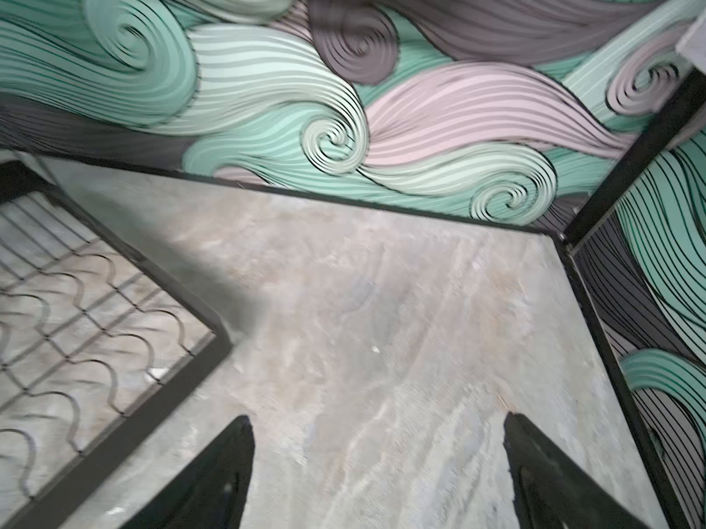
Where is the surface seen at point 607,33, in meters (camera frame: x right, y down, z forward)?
(0.320, -0.272, 0.344)

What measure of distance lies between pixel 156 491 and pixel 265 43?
19.70 inches

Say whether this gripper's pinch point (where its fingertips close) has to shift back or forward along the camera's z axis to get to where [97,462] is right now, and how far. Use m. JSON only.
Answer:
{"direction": "forward", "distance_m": 0.156}

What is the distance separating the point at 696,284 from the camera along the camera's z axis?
13.27 inches

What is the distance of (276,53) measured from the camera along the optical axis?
0.427 metres

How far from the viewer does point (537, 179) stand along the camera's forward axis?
1.637ft

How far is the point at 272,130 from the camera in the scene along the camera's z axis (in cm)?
51.0

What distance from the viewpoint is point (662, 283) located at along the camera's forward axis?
1.245 ft

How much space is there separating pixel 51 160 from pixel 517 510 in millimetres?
766

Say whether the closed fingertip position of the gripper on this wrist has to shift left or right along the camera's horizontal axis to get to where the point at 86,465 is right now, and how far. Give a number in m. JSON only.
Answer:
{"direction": "left", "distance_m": 0.204}

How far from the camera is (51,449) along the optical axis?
0.290 meters

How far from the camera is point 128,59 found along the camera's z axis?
46.3 cm

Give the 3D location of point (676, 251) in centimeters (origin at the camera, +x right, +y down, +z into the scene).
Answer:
(43.6, -1.7, 36.5)

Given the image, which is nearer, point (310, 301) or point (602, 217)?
point (310, 301)

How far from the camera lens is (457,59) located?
395 mm

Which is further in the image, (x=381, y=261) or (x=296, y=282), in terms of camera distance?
(x=381, y=261)

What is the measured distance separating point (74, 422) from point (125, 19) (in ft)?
1.532

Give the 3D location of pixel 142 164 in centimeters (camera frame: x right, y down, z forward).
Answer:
(-38.4, -17.4, 58.2)

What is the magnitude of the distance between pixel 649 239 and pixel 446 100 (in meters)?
0.356

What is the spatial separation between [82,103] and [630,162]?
0.884 m

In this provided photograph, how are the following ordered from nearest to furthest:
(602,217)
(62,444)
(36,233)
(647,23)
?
(62,444) < (647,23) < (36,233) < (602,217)

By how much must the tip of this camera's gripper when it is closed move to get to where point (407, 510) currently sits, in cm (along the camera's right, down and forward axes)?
(4.6, 17.1, 18.9)

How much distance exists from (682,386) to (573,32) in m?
0.440

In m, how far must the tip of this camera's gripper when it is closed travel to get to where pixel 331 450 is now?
0.253

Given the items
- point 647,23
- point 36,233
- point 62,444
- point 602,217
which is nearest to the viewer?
point 62,444

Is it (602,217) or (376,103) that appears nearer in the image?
(376,103)

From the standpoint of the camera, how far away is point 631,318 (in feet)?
1.372
